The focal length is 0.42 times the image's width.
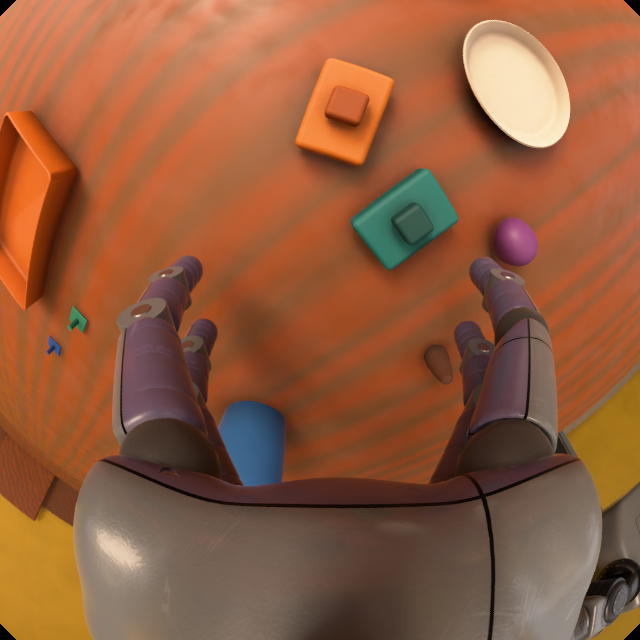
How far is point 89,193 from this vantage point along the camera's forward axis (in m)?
0.145

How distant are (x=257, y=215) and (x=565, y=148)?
0.259 meters

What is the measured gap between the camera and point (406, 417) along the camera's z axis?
0.910 ft

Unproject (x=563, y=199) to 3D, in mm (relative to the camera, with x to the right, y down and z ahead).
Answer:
(208, -103, 142)

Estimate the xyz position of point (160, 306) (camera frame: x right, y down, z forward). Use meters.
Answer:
(-0.057, -0.005, 0.084)

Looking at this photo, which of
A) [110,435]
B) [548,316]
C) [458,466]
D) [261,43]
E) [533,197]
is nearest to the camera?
[458,466]

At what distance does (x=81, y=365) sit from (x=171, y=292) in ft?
1.005

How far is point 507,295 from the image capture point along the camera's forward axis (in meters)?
0.090

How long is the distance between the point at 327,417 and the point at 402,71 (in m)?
0.314

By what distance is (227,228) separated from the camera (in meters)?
0.170

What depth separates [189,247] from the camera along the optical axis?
0.177m

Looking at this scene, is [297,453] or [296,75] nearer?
[296,75]

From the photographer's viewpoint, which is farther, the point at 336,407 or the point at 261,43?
the point at 336,407

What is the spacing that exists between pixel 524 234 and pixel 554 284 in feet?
0.342

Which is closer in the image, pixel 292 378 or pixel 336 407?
pixel 292 378

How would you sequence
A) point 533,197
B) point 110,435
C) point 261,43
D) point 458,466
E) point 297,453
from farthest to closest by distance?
point 110,435 → point 297,453 → point 533,197 → point 261,43 → point 458,466

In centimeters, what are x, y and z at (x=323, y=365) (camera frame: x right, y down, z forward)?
(0.3, 4.1, 23.5)

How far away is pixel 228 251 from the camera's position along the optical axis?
0.588 feet

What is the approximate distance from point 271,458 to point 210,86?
298 millimetres

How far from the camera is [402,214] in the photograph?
0.138 metres

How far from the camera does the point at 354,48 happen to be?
103 mm

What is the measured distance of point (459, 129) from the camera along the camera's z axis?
128 mm

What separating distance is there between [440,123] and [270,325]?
0.647 ft
